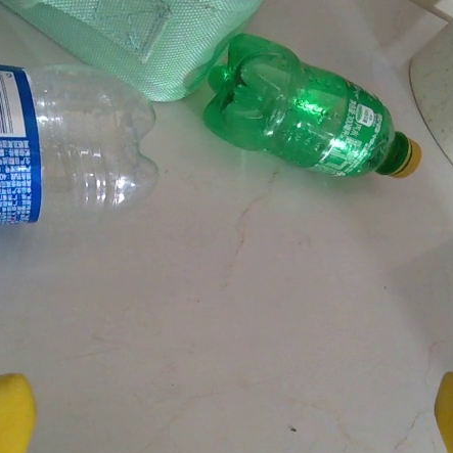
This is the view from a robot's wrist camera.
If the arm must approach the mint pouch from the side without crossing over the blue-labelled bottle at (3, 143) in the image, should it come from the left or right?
right

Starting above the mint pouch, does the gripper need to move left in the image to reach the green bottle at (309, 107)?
no

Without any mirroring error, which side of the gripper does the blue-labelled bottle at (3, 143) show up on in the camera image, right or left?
left

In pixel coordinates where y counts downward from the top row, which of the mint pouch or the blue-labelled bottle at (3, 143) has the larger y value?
the blue-labelled bottle

